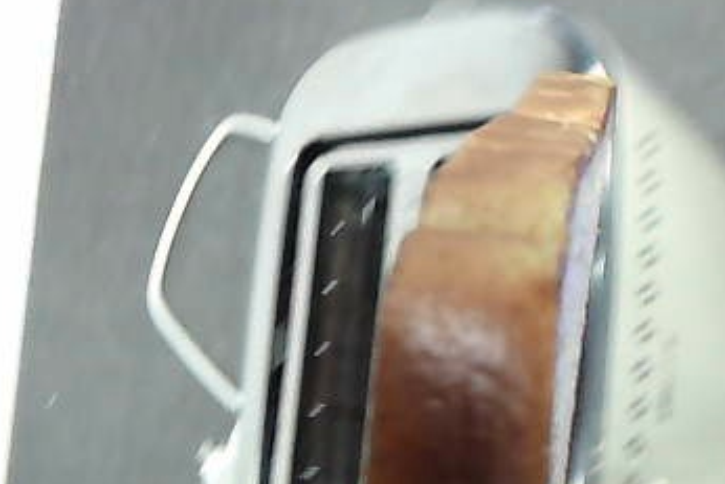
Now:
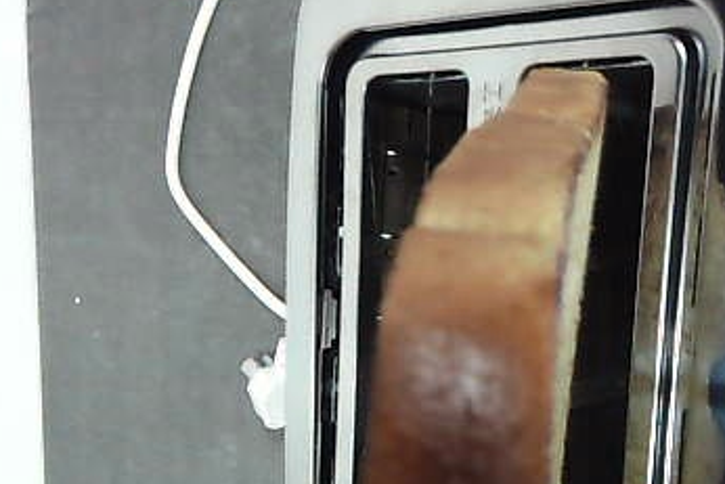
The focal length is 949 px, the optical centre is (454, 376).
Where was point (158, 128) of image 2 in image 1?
[145, 255]
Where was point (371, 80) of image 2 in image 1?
[326, 174]
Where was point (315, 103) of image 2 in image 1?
[282, 192]
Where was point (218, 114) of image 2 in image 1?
[200, 242]
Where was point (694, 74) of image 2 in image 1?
hidden
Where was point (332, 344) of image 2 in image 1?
[280, 370]
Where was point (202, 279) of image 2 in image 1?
[169, 382]
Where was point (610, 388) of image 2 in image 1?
hidden
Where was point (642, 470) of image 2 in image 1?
hidden
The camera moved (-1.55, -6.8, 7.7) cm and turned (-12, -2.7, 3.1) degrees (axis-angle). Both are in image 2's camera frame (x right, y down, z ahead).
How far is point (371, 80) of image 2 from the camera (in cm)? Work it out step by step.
In image 1: (326, 174)
Lens distortion: small
Corrected for the turn = (326, 174) rotated by (12, 2.7, -3.1) degrees = (347, -38)
Disparity in y = -38 - 80 = -118 px
Pixels from centre = -38 - 376 = -414 px
Depth = (focal length * move down - pixels from centre * move ahead) / disparity = (949 * (-6.8) - (-414) * 7.7) / (-118) = (-6453.2 - (-3187.8)) / (-118) = -3265.4 / (-118) = 27.7 cm
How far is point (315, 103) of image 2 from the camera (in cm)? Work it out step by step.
In image 1: (282, 192)
Lens distortion: small
Corrected for the turn = (282, 192) rotated by (12, 2.7, -3.1) degrees = (303, -15)
Disparity in y = -15 - 103 = -118 px
Pixels from centre = -15 - 376 = -391 px
Depth = (focal length * move down - pixels from centre * move ahead) / disparity = (949 * (-6.8) - (-391) * 7.7) / (-118) = (-6453.2 - (-3010.7)) / (-118) = -3442.5 / (-118) = 29.2 cm
